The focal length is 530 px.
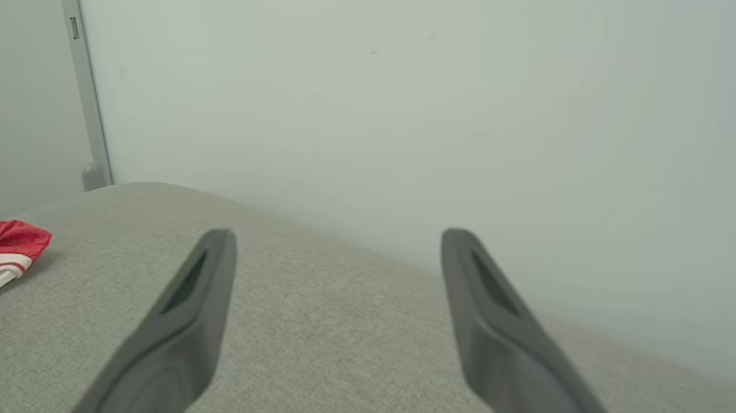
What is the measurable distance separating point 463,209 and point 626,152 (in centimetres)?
18.0

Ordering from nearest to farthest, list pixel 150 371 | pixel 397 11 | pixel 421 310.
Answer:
pixel 150 371
pixel 421 310
pixel 397 11

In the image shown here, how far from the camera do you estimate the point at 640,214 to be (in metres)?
0.51

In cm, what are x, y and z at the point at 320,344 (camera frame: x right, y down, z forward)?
(-3.4, 9.7, 36.4)

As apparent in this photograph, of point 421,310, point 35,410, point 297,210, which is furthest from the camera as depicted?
point 297,210

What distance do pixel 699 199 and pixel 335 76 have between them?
0.41 m

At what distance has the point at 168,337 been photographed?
0.08 m

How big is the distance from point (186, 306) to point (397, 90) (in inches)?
21.61

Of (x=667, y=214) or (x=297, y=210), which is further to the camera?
(x=297, y=210)

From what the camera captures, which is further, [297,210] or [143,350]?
[297,210]

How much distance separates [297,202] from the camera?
749 mm

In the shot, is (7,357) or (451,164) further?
(451,164)

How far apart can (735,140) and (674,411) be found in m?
0.25

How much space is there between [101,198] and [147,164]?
1.172 ft

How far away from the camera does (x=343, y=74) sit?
0.64 meters

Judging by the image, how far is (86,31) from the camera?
35.59 inches

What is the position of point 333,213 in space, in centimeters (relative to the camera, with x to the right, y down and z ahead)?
(-4.8, 0.9, 71.9)

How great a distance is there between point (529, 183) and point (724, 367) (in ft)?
0.84

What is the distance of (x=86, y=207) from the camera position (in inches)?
22.19

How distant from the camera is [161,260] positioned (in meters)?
0.45

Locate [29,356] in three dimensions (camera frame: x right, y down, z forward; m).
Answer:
(-0.229, 0.101, 0.331)

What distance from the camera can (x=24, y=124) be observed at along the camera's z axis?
865 mm

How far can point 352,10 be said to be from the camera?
23.86 inches
